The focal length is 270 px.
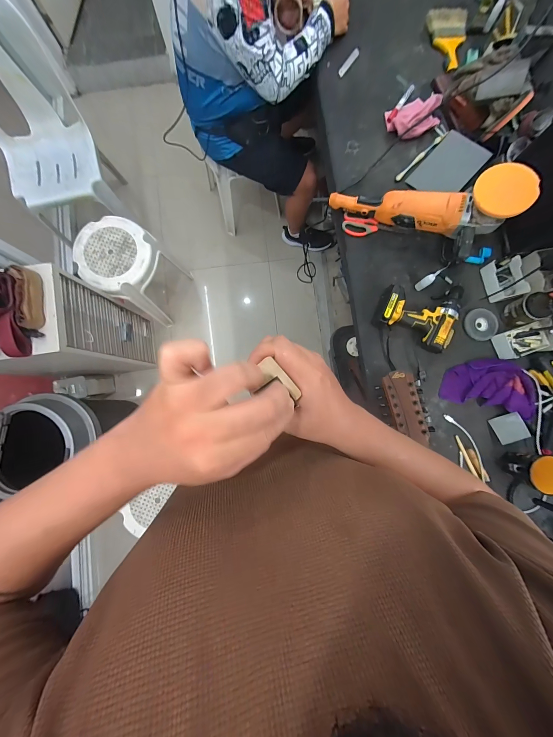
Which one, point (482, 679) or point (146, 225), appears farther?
point (146, 225)

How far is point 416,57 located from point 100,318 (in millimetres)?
1401

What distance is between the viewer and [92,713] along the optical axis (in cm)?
14.2

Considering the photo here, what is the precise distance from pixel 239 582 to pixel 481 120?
4.070ft

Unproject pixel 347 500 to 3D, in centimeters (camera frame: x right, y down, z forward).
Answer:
(6.5, 12.0, 24.4)

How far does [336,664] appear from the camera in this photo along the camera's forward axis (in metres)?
0.152

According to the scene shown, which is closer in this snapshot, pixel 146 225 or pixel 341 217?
pixel 341 217

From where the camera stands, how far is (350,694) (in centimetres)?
14.3

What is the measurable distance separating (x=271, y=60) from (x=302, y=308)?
3.142ft

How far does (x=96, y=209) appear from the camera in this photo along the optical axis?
1.646 metres

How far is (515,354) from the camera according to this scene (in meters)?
0.703

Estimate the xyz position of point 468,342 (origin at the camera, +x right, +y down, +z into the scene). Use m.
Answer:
(0.536, -0.073, 0.749)

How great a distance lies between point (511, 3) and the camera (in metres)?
0.761

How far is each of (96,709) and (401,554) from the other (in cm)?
20.1

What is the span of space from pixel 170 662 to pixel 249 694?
48 millimetres

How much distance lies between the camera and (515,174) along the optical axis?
570 millimetres

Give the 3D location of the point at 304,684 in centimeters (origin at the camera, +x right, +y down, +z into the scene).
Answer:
(1.5, 17.3, 14.6)

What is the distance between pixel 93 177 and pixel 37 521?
1445 mm

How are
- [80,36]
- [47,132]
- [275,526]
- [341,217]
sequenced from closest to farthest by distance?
[275,526]
[341,217]
[47,132]
[80,36]

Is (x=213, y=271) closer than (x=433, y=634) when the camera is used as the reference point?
No

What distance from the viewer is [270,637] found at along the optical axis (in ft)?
0.537

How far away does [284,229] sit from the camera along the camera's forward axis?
1.519 m

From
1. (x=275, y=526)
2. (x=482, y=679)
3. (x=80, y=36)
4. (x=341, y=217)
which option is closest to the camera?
(x=482, y=679)
